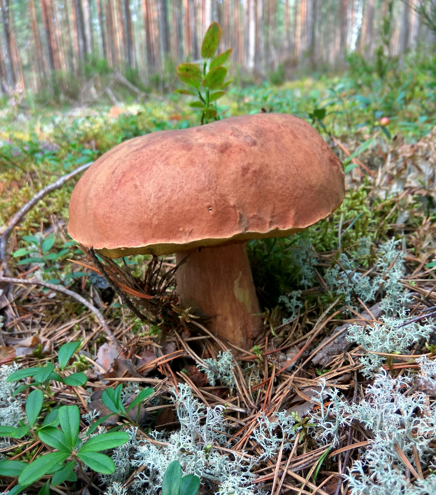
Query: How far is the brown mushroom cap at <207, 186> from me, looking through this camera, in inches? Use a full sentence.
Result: Relative to the camera, the brown mushroom cap at <207, 186> sits at a depth of 7.8 inches.
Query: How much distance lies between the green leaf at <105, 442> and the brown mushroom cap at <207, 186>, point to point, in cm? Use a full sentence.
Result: distance from the green leaf at <105, 442> to the brown mushroom cap at <207, 186> is roughly 12.0 centimeters
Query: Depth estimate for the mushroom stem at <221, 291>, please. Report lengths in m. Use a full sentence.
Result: Seen from the camera, the mushroom stem at <221, 291> lies at a depth of 0.262 meters.
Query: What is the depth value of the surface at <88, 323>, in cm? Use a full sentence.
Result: The surface at <88, 323> sits 30.8 centimeters from the camera.
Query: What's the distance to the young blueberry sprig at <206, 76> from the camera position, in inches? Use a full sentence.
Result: The estimated depth of the young blueberry sprig at <206, 76> from the camera is 11.0 inches.
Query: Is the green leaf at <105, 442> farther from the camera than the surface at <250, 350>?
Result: no
